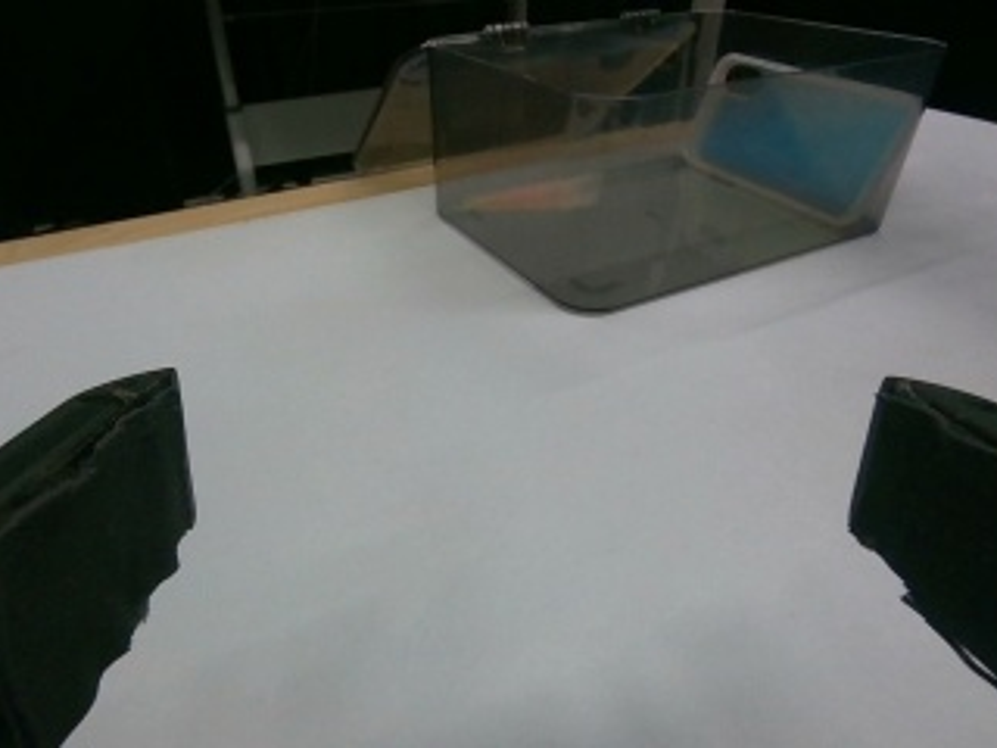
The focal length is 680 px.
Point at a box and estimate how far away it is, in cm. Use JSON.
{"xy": [671, 148], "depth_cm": 28.5}
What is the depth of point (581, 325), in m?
0.31
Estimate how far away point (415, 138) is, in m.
0.47
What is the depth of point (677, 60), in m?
0.47
